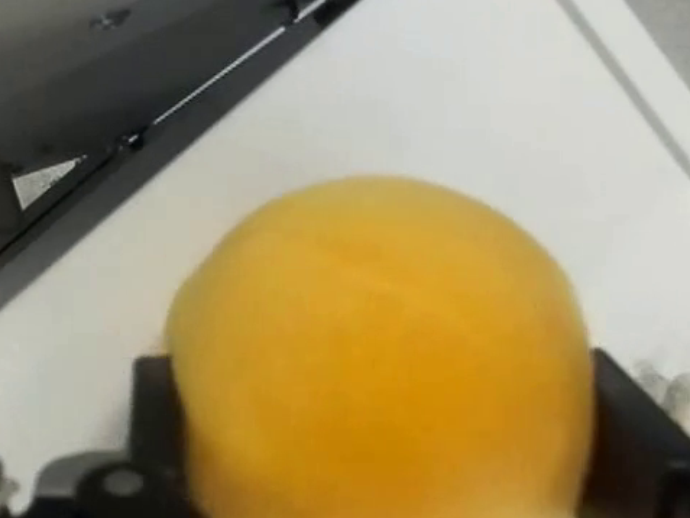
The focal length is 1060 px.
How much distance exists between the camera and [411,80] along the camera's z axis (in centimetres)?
20.2

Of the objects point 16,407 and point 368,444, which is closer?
point 368,444

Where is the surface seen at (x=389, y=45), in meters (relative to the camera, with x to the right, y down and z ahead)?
(0.008, -0.039, 0.201)

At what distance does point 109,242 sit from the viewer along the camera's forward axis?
0.183 meters

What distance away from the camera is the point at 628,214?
21.6 cm

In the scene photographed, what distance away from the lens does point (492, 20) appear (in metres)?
0.208

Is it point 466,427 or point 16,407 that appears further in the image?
point 16,407

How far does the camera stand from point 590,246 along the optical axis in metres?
0.213

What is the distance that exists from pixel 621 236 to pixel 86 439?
0.109m

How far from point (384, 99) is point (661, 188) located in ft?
0.192

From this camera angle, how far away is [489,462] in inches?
5.74

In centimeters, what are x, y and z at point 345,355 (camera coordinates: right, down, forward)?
(0.0, 1.3, 14.6)

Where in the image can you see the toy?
(385, 359)

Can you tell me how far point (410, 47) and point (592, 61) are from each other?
0.121 feet

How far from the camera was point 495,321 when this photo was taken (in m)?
0.150

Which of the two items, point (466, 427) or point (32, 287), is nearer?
point (466, 427)

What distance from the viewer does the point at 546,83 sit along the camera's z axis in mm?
211

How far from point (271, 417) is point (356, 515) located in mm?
17
